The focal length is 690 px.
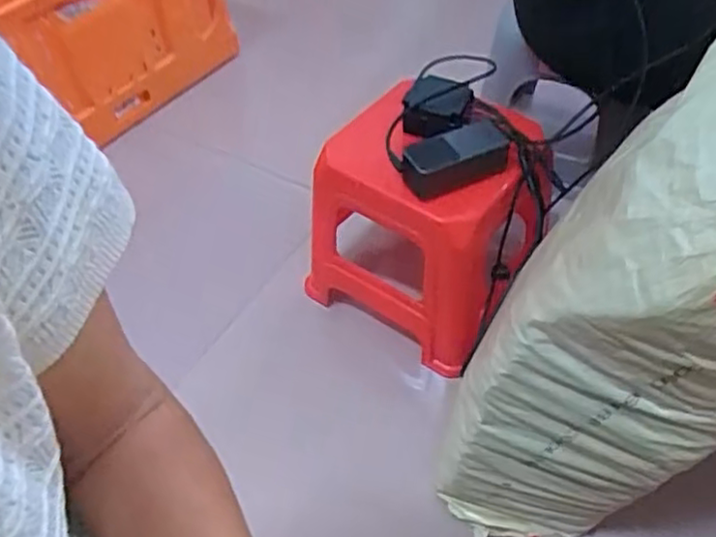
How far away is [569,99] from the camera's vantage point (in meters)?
1.323

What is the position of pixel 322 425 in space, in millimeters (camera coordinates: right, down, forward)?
(-59, 269, 1176)

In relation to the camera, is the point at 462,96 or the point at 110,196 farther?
the point at 462,96

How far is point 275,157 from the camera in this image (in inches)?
63.85

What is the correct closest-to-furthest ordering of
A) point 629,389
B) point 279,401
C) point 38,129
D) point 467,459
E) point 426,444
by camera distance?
point 38,129 → point 629,389 → point 467,459 → point 426,444 → point 279,401

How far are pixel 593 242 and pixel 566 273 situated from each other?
0.036 metres

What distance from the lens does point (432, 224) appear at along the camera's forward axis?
84.3 cm

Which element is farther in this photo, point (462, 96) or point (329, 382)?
point (329, 382)

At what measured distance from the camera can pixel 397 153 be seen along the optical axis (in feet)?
2.763

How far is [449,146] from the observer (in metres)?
0.872

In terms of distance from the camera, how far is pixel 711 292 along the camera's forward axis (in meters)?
0.431

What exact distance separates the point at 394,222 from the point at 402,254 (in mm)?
293

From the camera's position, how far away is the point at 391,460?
3.651 feet

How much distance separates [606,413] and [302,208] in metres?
0.669

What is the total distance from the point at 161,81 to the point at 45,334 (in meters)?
1.074

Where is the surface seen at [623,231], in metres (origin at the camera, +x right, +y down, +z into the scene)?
(0.208, -0.029, 0.520)

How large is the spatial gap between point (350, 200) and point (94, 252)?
612 millimetres

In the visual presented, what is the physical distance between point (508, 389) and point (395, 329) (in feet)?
1.173

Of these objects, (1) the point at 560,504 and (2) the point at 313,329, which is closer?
(1) the point at 560,504

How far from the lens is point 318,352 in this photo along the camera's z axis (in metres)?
1.126

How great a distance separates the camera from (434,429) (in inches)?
41.04

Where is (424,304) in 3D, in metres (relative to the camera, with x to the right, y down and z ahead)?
(0.092, 0.050, 0.940)

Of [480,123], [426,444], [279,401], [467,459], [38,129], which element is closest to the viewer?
[38,129]
